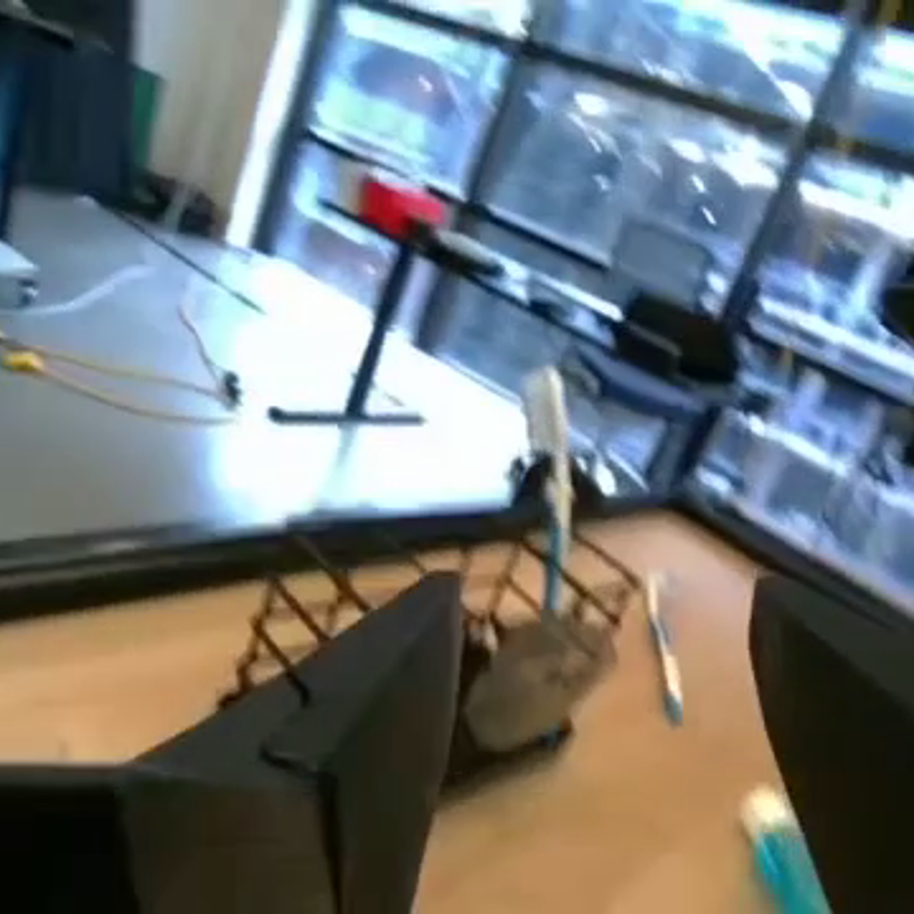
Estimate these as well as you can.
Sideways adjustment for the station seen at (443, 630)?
Left by 0.02 metres.

